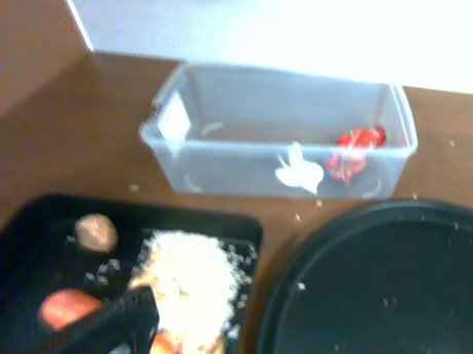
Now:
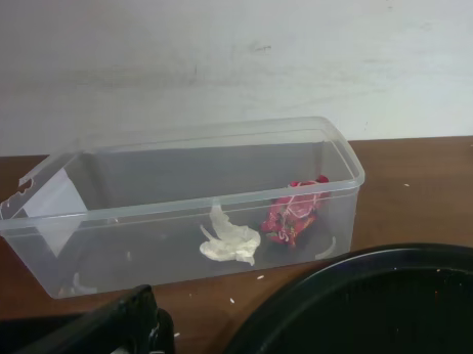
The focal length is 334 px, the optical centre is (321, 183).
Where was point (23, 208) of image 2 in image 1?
[158, 126]
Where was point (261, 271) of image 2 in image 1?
[320, 198]
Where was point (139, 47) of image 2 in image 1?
out of view
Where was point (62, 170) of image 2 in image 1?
[176, 89]
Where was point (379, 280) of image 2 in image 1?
[408, 224]
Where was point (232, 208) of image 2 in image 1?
[310, 154]
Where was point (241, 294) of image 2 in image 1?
[304, 213]
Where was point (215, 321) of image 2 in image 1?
[285, 230]
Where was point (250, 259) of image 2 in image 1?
[313, 189]
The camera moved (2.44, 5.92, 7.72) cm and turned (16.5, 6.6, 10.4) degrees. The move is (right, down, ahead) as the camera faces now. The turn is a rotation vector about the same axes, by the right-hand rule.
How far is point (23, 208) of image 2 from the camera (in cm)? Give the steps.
Same point in image 1: (158, 126)
Lens distortion: too large to triangulate
Estimated depth: about 28.7 cm
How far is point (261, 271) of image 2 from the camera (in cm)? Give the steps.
Same point in image 1: (320, 198)
Lens distortion: small
Without the rotation = (320, 198) rotated by (-16.5, -6.6, -10.4) degrees = (292, 302)
Parallax in x = 292 - 261 = 31 px
Pixels from centre = 292 - 321 = -29 px
Depth = (focal length * move right - pixels from centre * move ahead) / parallax = (334 * 2.44 - (-29) * 7.72) / 31 = (814.96 - (-223.88)) / 31 = 1038.84 / 31 = 33.5 cm
